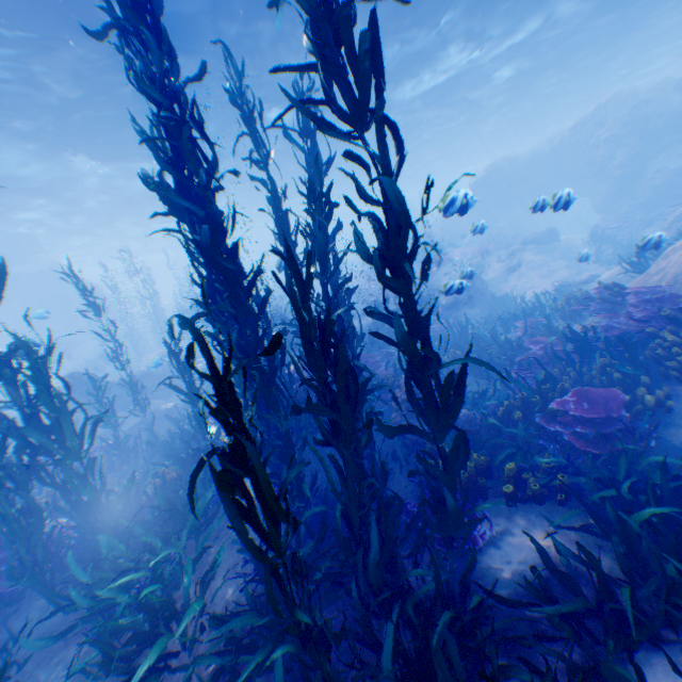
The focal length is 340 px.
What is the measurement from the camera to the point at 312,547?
445 centimetres

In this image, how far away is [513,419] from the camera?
698 cm

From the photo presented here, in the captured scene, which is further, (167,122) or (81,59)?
(81,59)

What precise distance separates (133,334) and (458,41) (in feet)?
80.4

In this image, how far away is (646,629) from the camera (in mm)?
2752

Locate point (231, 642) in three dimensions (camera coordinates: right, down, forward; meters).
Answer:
(-1.17, 3.22, 3.65)

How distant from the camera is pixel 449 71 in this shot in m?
19.1

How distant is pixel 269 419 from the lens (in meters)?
5.10

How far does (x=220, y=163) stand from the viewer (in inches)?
944

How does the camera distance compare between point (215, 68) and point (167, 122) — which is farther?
point (215, 68)

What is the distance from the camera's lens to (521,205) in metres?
29.4

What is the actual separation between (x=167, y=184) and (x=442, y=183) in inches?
2624

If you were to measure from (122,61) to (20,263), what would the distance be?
23079 mm

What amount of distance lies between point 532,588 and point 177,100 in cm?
680

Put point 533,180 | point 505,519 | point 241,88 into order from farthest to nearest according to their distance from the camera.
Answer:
point 533,180 → point 241,88 → point 505,519

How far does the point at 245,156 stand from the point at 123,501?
23.9 meters

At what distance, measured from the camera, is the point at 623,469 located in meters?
4.90

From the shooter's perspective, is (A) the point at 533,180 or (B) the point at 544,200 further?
(A) the point at 533,180

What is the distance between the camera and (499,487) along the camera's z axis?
580 cm

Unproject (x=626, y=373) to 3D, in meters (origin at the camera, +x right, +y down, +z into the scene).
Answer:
(5.73, 0.65, 6.86)

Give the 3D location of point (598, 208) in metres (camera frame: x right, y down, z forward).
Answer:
(17.91, -9.23, 23.73)

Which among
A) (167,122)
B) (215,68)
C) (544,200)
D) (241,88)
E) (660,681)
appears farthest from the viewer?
(215,68)

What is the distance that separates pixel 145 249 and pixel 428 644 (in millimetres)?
58686
